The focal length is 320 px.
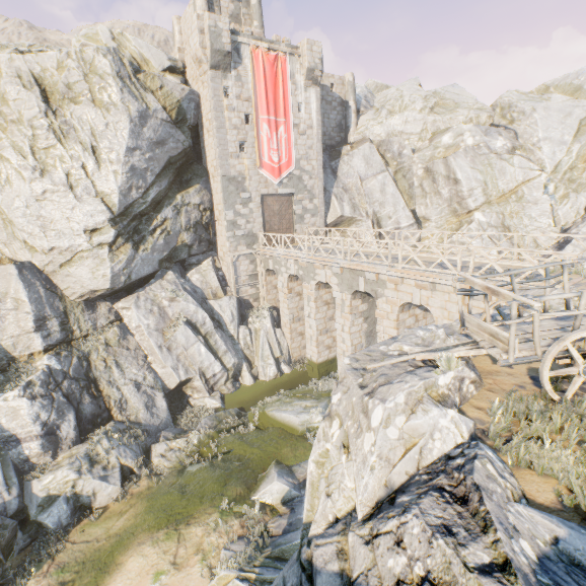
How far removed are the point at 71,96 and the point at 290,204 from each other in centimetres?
1527

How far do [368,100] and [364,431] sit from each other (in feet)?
117

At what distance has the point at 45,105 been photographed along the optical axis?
1719 centimetres

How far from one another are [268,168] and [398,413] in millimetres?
22167

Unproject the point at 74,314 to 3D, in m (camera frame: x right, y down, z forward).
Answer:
(-12.39, 1.22, 17.97)

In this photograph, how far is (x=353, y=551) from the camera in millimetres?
3492

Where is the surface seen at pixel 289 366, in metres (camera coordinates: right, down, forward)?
(-0.29, 5.18, 23.18)

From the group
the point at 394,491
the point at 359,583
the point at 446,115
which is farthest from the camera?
the point at 446,115

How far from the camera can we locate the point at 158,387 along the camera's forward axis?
61.2 ft

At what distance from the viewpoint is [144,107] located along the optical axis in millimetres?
18810

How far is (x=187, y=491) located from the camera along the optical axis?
1260 cm

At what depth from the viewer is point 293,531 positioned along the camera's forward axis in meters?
10.2

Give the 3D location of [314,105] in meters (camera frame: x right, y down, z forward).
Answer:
(1.66, -14.61, 24.93)

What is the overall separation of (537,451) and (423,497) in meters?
1.54

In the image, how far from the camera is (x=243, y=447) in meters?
14.8

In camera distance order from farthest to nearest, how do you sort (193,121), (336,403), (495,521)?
1. (193,121)
2. (336,403)
3. (495,521)

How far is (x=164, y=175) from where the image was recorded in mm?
20570

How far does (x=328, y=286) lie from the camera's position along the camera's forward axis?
20371 millimetres

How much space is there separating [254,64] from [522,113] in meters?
22.8

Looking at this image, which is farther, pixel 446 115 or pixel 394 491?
pixel 446 115

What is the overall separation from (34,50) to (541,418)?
29.6 metres

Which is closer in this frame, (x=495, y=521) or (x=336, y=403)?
(x=495, y=521)

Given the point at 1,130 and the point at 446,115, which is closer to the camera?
the point at 1,130
